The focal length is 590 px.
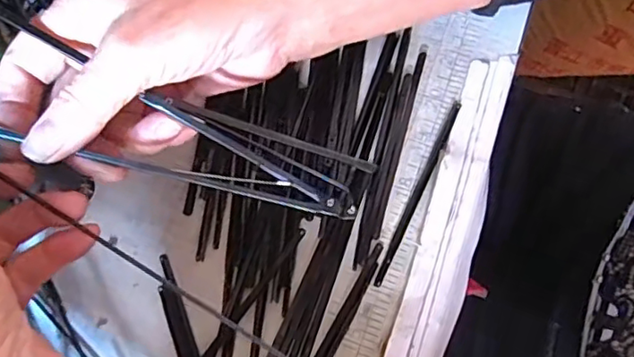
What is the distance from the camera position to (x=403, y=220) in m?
0.284

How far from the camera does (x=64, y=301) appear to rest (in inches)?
11.15

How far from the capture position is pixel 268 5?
0.732ft

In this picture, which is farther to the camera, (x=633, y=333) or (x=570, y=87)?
(x=570, y=87)

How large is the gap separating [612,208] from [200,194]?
29.6 centimetres

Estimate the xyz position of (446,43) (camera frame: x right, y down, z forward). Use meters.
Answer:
(0.068, -0.071, 0.307)

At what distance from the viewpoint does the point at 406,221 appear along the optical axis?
0.934 feet

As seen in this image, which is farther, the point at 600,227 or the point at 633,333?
the point at 600,227

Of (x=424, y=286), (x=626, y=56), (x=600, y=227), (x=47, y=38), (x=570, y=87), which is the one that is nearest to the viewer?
(x=47, y=38)

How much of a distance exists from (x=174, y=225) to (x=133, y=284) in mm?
33

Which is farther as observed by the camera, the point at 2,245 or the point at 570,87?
the point at 570,87

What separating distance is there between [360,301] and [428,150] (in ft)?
0.263

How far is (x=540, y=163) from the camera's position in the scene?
44.3 centimetres

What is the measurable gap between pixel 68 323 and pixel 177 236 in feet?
0.207

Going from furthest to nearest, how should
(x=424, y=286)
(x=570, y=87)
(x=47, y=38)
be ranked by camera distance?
(x=570, y=87), (x=424, y=286), (x=47, y=38)

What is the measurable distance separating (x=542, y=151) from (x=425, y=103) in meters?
0.192

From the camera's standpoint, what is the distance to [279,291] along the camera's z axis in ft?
0.903

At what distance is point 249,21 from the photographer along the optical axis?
0.730ft

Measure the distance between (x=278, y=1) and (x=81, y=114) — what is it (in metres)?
0.086

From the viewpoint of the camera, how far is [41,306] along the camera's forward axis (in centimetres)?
28.2

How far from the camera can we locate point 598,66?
2.337 ft

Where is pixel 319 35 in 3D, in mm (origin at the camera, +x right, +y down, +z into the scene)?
(1, -62, 252)

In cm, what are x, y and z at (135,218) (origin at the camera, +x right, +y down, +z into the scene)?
(-8.9, 2.0, 29.3)
